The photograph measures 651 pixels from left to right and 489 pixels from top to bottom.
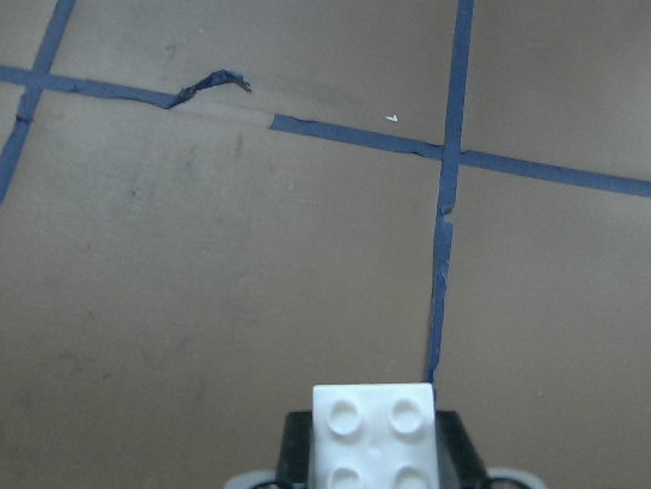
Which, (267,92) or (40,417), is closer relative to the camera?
(40,417)

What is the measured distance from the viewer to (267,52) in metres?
0.331

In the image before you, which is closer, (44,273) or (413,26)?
(44,273)

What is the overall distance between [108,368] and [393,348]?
0.463 feet

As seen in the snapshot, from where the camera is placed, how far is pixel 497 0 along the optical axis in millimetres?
352

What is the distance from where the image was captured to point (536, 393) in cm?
28.0

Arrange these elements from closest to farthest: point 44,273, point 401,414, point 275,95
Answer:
1. point 401,414
2. point 44,273
3. point 275,95

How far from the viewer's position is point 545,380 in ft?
0.925

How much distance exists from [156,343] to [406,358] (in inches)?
4.95

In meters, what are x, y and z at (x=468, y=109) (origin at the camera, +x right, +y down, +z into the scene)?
(0.085, -0.080, 0.327)

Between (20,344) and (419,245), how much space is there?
0.208m

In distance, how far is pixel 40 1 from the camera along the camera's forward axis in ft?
1.095

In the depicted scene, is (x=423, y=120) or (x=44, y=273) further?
(x=423, y=120)

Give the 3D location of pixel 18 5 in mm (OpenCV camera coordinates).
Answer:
(-184, -143, 332)

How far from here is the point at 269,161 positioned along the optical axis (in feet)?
1.017

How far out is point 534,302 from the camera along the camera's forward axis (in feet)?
0.963

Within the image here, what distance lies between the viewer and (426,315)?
289 mm

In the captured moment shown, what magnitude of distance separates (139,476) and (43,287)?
4.16 inches

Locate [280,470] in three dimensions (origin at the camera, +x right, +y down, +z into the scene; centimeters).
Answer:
(-1.0, 5.1, 12.5)

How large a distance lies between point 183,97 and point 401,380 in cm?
19.7

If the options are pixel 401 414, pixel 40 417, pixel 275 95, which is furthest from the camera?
pixel 275 95

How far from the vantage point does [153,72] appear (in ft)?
1.059

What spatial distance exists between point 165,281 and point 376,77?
169mm
